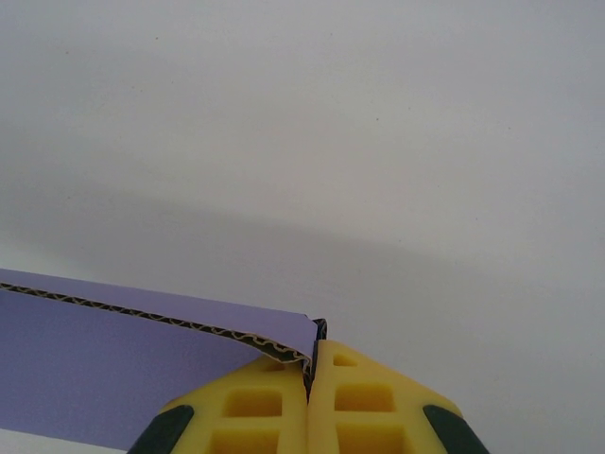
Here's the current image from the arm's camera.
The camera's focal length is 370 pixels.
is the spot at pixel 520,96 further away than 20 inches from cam No.
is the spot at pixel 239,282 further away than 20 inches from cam No.
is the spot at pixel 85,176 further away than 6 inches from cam Yes.
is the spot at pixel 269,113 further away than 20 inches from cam No.
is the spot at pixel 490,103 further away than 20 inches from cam No.
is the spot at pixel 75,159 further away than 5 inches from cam Yes.
